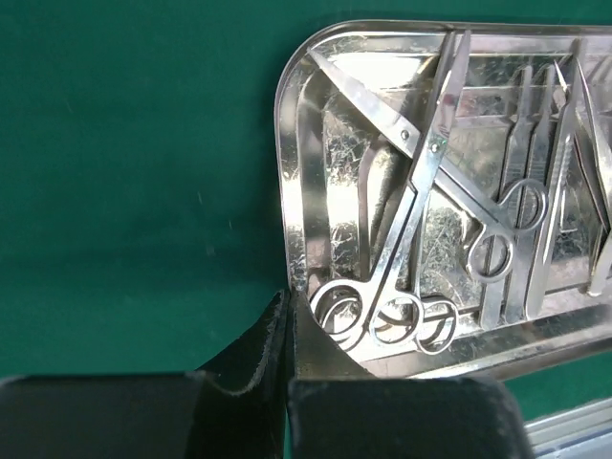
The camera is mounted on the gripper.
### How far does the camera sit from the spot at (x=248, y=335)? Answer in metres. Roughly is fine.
0.10 metres, roughly.

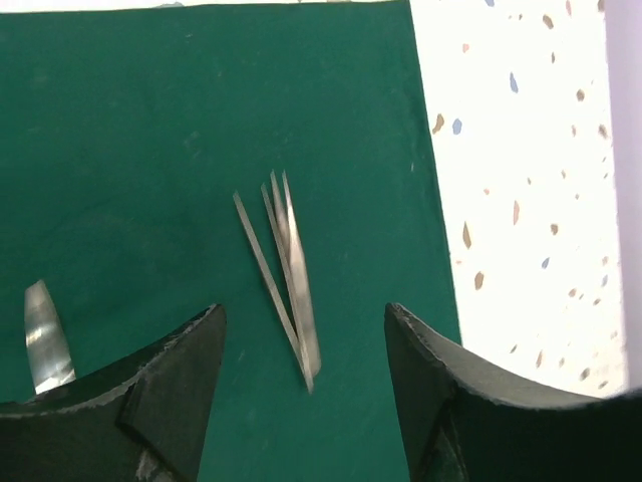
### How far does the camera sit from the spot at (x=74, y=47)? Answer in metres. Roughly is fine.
0.17 metres, roughly.

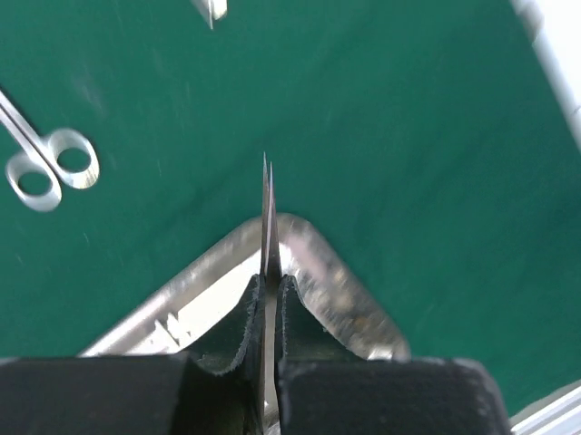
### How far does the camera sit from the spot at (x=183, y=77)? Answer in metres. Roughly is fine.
0.20 metres, roughly.

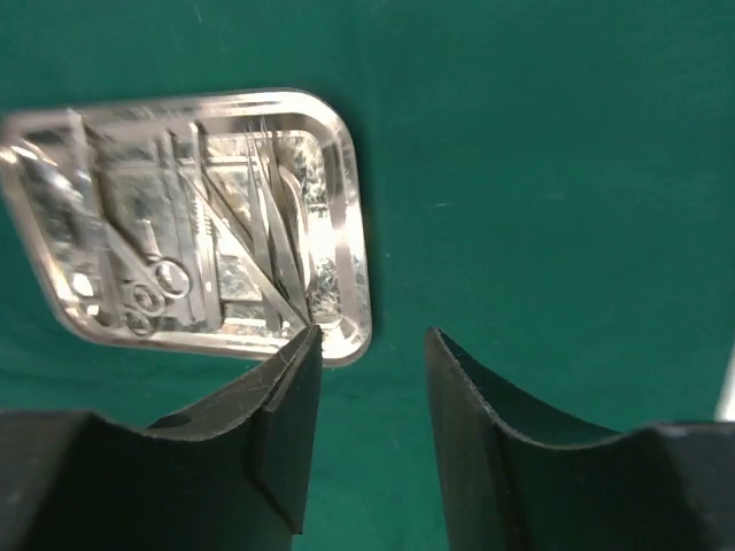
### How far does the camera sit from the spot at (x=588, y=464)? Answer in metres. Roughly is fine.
0.04 metres, roughly.

